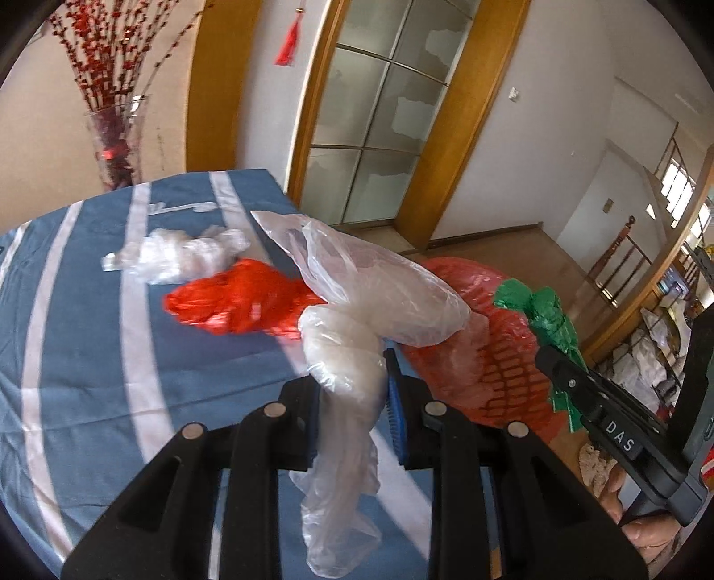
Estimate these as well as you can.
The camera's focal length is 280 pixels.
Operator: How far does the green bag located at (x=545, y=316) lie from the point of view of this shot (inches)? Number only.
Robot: 6.1
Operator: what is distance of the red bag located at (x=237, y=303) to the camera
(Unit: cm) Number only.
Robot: 17.8
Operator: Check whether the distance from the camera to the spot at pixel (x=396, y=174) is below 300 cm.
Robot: Yes
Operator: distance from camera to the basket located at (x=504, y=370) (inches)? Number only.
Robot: 15.9
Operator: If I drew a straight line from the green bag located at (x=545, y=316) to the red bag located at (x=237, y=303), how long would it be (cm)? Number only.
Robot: 21.3
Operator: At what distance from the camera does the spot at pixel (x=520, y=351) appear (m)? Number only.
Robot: 0.379
